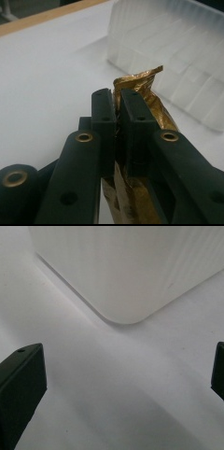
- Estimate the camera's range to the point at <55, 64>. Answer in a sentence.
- Along the camera's viewing axis, the point at <55, 64> is 0.314 metres out.
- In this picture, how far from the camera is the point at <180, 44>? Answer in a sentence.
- The distance between the lens and the point at <180, 44> is 0.370 metres.
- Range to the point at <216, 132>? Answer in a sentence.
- In this image, the depth of the point at <216, 132> is roughly 0.280 metres.
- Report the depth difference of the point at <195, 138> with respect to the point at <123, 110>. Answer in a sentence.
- Subtracting the depth of the point at <123, 110> from that of the point at <195, 138> gives 0.169 metres.
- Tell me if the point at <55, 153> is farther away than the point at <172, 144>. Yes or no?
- yes
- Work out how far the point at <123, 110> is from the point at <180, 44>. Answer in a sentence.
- The vector from the point at <123, 110> to the point at <180, 44> has a length of 0.321 metres.
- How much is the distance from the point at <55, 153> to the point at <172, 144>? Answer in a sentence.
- Taking depth into account, the point at <55, 153> and the point at <172, 144> are 0.168 metres apart.
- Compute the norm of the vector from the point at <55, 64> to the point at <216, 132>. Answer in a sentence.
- The point at <216, 132> lies at a distance from the point at <55, 64> of about 0.253 metres.
